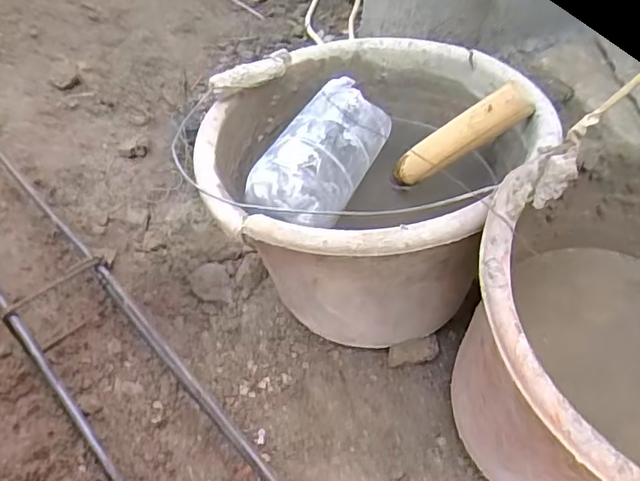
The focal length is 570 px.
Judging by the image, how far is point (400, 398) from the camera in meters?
0.526

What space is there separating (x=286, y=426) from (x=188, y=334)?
0.137 metres

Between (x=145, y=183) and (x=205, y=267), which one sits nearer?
(x=205, y=267)

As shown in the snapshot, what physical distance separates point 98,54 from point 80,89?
0.119 m

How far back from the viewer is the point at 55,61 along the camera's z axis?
91.1 centimetres

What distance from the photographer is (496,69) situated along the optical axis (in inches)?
20.66

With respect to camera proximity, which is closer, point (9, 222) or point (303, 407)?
point (303, 407)

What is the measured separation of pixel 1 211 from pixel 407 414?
20.23 inches

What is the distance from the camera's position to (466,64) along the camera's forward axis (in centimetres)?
54.2

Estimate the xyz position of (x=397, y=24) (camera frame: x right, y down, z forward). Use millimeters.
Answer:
(105, -293, 768)

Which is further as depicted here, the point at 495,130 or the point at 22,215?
the point at 22,215

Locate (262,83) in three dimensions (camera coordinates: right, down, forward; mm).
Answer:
(-52, -142, 514)

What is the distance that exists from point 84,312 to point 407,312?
12.60 inches

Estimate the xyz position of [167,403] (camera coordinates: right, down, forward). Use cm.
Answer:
(-13.6, 14.6, 50.7)

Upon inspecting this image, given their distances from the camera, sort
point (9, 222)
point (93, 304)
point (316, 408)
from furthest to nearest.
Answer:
point (9, 222), point (93, 304), point (316, 408)

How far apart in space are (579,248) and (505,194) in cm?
16.5

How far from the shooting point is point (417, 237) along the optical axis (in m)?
0.376

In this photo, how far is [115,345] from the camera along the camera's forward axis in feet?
1.783

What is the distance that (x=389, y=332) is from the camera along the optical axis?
1.682 feet

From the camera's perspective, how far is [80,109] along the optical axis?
829 millimetres

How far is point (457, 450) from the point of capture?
19.49 inches

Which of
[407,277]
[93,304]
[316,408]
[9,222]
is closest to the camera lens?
[407,277]

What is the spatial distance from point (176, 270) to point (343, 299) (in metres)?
0.230
